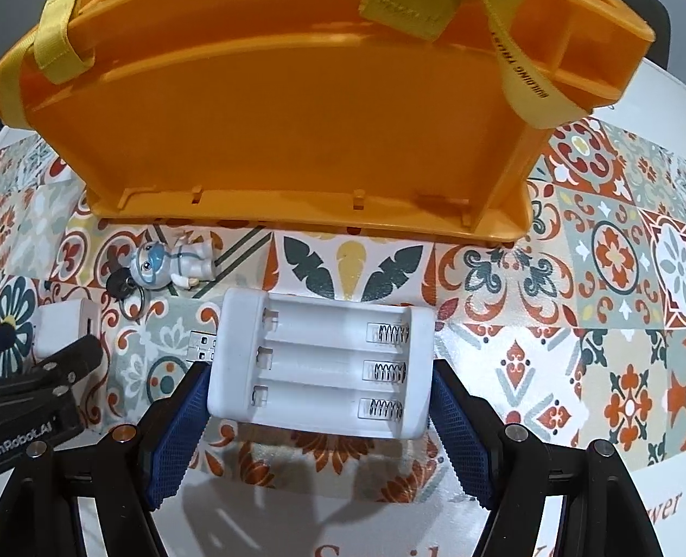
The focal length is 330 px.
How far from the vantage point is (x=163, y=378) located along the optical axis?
15.9 centimetres

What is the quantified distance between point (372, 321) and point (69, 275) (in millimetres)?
222

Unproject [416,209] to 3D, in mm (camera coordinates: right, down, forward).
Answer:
(39, -36, 171)

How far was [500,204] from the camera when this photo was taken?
16.7 centimetres

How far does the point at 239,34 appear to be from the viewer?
79 millimetres

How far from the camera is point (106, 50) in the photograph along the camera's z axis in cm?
7.4

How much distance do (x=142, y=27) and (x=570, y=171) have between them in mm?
271

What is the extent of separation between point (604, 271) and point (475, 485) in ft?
0.604

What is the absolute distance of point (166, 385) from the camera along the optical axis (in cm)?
15.7

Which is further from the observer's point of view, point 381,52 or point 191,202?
point 191,202

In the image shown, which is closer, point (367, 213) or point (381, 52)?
point (381, 52)

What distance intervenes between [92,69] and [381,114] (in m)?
0.113

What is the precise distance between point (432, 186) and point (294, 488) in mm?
164

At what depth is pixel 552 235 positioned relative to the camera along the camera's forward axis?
0.183 m

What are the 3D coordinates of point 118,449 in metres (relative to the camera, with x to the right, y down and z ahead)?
(-0.052, 0.041, 0.058)

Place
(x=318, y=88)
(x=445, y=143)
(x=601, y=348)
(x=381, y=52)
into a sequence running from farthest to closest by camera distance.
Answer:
(x=601, y=348)
(x=445, y=143)
(x=318, y=88)
(x=381, y=52)

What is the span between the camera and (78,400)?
15.3 cm

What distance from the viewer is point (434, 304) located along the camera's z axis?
0.170 metres

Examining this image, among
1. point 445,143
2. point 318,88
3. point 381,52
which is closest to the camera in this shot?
point 381,52

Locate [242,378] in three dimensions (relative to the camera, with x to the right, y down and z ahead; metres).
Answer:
(-0.032, 0.032, 0.100)

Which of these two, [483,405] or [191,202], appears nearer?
[483,405]

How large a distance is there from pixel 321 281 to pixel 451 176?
0.086 meters

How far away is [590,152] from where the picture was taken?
0.688 ft
